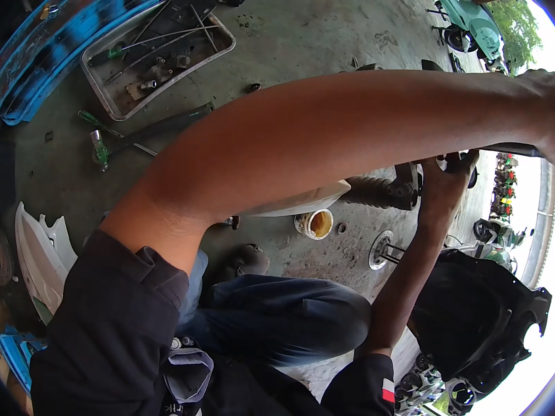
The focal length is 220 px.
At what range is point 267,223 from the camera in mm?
671

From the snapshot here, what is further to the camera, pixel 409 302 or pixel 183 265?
pixel 409 302

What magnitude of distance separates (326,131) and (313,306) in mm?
303

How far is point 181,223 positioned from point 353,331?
0.295 meters

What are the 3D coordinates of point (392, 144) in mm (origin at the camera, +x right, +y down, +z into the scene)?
(53, -29, 86)

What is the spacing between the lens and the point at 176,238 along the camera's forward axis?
0.366 feet

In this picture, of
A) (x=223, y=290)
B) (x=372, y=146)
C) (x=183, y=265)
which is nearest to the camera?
(x=372, y=146)

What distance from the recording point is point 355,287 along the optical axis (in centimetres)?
101.4

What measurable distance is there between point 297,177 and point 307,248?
0.698 meters

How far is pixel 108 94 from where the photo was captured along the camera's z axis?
0.371 metres

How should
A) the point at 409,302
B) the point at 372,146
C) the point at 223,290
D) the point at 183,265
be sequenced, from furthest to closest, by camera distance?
the point at 223,290, the point at 409,302, the point at 183,265, the point at 372,146

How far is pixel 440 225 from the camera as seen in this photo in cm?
21.3

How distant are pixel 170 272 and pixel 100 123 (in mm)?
556

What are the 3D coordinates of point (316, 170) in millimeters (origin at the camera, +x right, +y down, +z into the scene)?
(19, -18, 101)

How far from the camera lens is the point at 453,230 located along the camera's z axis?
1.726 meters

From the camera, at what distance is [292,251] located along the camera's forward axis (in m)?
0.747

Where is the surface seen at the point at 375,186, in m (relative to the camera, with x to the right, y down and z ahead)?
(0.159, -0.034, 0.323)

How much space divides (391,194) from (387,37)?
116.2 centimetres

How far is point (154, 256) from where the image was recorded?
95 mm

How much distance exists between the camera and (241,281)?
1.773 feet

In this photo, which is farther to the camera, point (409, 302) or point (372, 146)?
point (409, 302)

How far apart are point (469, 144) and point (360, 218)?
0.856m
